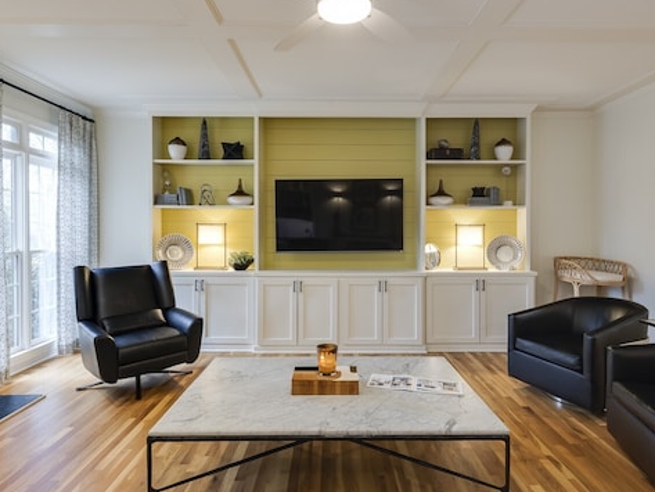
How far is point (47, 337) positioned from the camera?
15.1 ft

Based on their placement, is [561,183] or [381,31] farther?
[561,183]

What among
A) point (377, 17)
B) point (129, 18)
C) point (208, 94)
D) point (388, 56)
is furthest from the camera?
point (208, 94)

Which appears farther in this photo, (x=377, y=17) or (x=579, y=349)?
(x=579, y=349)

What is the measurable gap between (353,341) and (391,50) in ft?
9.25

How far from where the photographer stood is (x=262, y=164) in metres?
4.92

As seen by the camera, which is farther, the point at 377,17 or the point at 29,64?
the point at 29,64

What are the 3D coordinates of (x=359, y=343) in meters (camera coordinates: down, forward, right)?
(1.00, 4.64, 0.33)

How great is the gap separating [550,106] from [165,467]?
487 cm

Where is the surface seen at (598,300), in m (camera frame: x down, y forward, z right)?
(0.44, 3.58, 2.21)

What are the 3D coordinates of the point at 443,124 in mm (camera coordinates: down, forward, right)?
(-1382, 4967, 1320)

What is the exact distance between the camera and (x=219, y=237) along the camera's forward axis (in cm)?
509

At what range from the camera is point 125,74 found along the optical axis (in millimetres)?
3903

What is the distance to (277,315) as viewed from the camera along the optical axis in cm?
467

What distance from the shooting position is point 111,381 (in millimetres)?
3368

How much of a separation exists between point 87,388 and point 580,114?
5.63 m

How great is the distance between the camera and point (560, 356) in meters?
3.18

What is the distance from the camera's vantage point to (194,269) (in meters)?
5.00

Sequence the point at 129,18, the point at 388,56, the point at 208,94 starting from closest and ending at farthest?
the point at 129,18, the point at 388,56, the point at 208,94

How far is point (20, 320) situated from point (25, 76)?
7.27 ft

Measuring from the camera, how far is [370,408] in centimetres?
224

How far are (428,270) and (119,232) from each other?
348 cm

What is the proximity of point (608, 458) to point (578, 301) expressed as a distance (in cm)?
143
